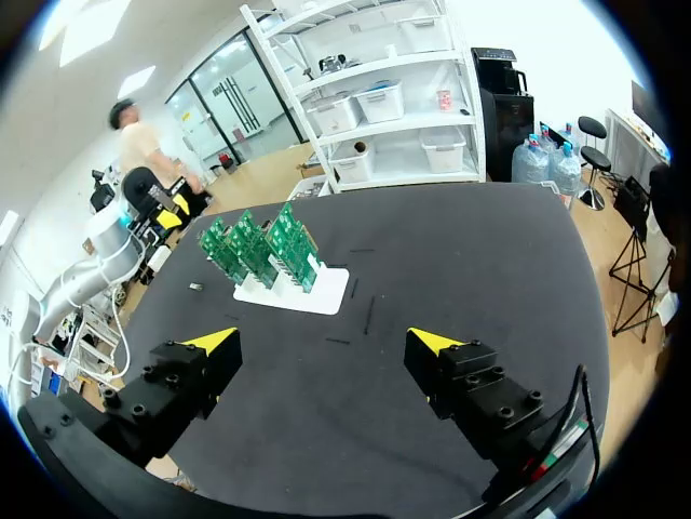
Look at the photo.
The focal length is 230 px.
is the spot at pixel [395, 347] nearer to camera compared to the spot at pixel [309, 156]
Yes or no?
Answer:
Yes
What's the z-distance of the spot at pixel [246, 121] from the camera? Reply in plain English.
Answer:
Roughly 3.35 meters from the viewpoint.
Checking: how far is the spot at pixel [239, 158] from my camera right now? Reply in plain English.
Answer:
3.98 meters, roughly.
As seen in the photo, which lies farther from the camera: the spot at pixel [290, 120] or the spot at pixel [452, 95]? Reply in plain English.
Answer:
The spot at pixel [290, 120] is the farther one.
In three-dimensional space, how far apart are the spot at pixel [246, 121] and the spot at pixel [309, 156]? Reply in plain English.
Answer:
1.60 meters
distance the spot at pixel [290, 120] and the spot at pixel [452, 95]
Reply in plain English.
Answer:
Close to 2.66 meters.
